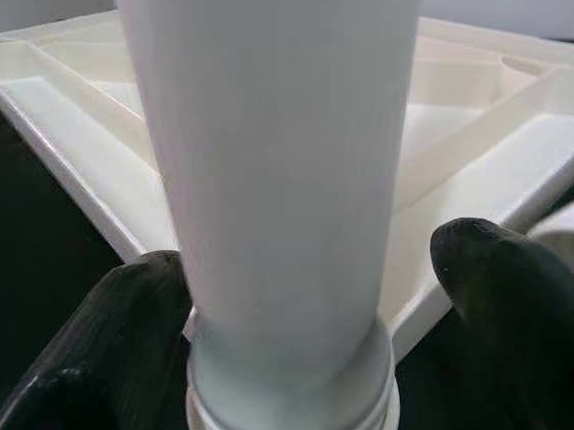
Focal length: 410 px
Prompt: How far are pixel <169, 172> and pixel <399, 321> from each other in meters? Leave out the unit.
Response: 0.070

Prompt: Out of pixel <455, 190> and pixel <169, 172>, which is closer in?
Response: pixel <169, 172>

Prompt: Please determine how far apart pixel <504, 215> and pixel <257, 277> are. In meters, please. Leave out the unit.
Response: 0.114

